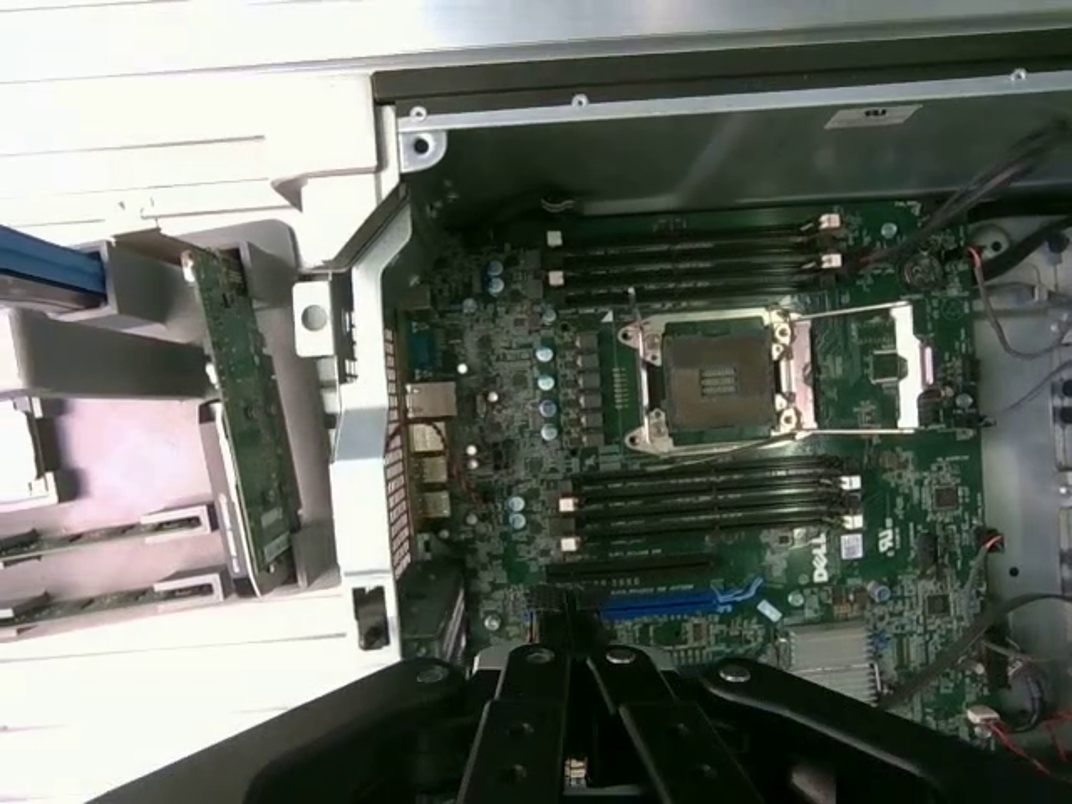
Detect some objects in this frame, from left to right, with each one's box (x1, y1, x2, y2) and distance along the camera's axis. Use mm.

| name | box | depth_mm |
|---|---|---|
| blue plastic part | [0, 226, 106, 296] | 276 |
| green circuit board card | [183, 250, 300, 593] | 310 |
| green computer motherboard | [395, 203, 987, 702] | 354 |
| blue plastic part | [601, 576, 764, 621] | 351 |
| silver heatsink | [787, 623, 878, 704] | 351 |

